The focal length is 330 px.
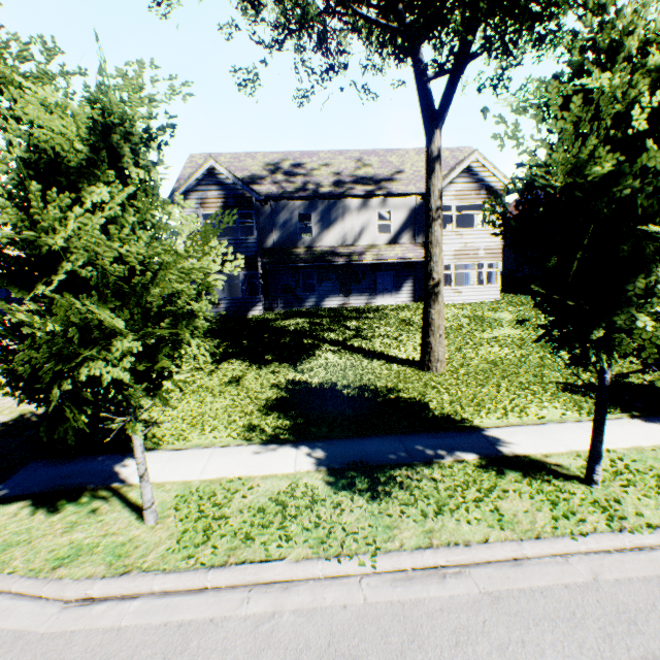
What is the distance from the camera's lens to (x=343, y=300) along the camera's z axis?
21609 millimetres

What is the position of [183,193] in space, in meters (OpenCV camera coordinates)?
(-8.41, -7.82, 18.89)

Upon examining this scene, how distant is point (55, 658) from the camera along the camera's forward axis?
10.9ft

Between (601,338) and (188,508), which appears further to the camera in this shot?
(188,508)

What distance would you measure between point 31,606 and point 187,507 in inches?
73.3

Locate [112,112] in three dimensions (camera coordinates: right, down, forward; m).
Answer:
(-2.37, -2.37, 3.61)

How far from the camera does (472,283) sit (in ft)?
85.7

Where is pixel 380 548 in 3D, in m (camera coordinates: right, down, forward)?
(0.65, 2.83, 4.28)

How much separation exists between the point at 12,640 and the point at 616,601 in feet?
21.3

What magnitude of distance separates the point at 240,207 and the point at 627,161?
18492 mm

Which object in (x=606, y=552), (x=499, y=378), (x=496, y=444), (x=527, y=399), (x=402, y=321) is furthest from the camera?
(x=402, y=321)

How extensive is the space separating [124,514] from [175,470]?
3.89 feet

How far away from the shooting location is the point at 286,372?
1109cm

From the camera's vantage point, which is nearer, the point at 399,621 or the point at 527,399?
the point at 399,621

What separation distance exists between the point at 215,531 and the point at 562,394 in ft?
29.9

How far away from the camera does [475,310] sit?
18.8 metres

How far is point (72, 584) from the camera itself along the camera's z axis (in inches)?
157

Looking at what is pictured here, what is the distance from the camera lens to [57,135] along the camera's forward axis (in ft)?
10.7

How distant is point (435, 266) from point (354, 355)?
168 inches

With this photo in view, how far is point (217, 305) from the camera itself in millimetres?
20047

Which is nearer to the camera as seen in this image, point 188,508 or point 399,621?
point 399,621

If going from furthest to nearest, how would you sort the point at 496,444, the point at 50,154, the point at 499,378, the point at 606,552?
the point at 499,378 > the point at 496,444 > the point at 606,552 > the point at 50,154

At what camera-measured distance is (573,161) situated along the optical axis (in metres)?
3.50
